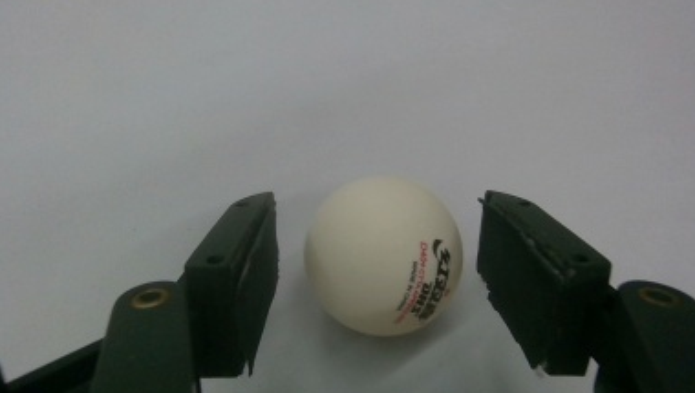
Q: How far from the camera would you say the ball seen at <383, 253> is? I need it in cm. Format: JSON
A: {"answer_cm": 8.5}
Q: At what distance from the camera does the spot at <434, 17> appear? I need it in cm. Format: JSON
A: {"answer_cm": 19.0}
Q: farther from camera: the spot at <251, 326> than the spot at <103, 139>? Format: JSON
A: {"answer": false}
